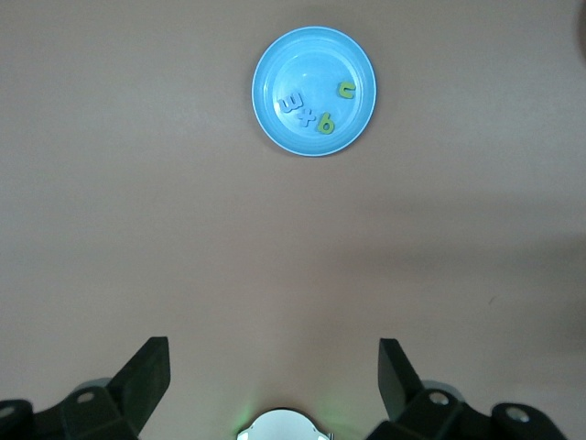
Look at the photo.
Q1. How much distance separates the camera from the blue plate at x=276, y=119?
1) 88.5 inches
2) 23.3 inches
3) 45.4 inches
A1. 2) 23.3 inches

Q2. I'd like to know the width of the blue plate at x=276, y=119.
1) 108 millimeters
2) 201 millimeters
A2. 2) 201 millimeters

